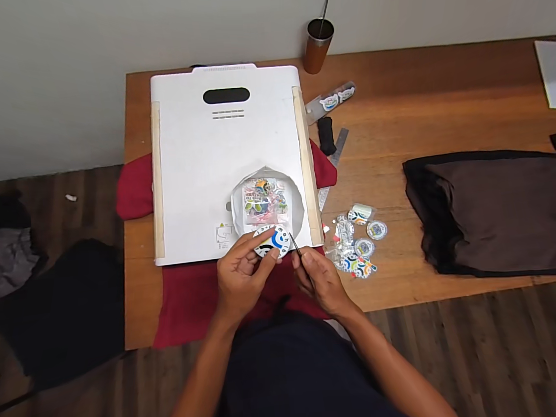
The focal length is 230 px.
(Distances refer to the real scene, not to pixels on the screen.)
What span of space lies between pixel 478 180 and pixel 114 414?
6.528 feet

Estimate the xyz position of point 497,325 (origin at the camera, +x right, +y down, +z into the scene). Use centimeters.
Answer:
(137.5, 73.2, 146.7)

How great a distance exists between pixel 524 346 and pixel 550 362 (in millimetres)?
198

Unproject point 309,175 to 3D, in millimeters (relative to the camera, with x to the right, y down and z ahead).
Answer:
(81, -84, 600)

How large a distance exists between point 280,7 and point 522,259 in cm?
109.4

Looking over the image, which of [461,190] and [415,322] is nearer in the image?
[461,190]

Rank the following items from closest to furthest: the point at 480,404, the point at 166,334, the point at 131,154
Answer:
the point at 166,334 → the point at 131,154 → the point at 480,404

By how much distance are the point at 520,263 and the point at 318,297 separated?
72.5cm

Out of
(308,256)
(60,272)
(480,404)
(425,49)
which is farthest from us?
(480,404)

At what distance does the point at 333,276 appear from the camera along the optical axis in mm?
384

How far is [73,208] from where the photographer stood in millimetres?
1524

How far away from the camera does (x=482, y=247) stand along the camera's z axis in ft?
2.046

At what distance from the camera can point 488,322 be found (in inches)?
57.41

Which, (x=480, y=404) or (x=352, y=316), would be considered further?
(x=480, y=404)

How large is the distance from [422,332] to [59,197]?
2.454 meters

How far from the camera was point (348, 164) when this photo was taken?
0.794m

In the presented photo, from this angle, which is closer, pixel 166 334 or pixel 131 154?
pixel 166 334

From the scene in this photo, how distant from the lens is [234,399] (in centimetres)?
31.9

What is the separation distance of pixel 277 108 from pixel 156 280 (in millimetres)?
612

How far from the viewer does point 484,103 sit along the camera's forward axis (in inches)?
34.33

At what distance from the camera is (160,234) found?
0.558m

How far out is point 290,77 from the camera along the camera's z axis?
643 mm

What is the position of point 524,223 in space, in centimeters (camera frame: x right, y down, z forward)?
(75.1, 4.7, 71.6)
